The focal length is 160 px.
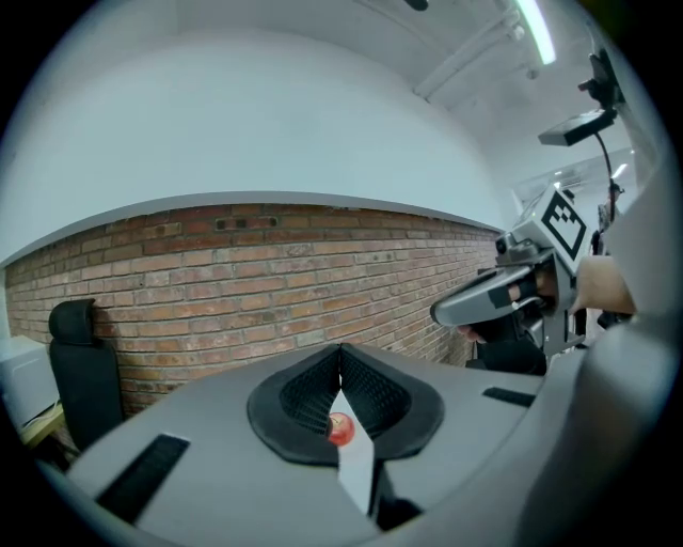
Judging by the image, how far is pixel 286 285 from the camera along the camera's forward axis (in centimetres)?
58.6

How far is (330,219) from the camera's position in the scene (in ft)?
2.23

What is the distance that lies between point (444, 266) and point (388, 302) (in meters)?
0.59

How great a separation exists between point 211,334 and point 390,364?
637mm

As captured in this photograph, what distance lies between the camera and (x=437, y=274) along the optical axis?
0.98 meters

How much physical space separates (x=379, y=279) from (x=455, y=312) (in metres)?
0.65

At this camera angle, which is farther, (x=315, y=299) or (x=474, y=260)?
(x=474, y=260)

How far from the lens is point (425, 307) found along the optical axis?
90.3 centimetres

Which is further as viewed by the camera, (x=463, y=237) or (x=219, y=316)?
(x=463, y=237)

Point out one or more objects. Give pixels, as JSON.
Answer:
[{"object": "apple", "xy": [339, 431]}]

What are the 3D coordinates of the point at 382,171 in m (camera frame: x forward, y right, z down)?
(0.645, 0.191, -0.447)

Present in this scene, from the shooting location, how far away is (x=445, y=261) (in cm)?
103.9

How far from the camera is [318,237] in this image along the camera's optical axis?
65.3cm

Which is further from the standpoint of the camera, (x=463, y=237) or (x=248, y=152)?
(x=463, y=237)

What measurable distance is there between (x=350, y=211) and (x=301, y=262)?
33.5 cm

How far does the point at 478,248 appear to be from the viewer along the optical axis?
1.37 metres

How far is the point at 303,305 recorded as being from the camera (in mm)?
607

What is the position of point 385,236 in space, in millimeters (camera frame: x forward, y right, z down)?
(805, 236, -177)
